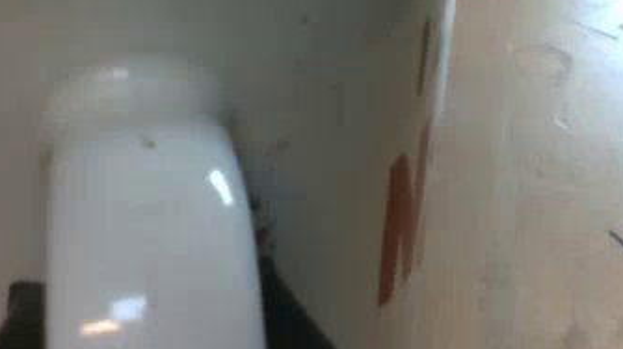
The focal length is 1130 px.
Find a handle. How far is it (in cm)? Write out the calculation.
Location: (155, 336)
Edge pixels: (47, 294), (259, 294)
Apparent size = 259 - 47 = 212 px
Actual size ≈ 1.7 cm
Distance = focal length · actual size / apparent size = 1130 · 1.7 / 212 = 9.1 cm
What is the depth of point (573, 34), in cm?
26.3
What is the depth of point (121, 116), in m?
0.11
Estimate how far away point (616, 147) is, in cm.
23.4
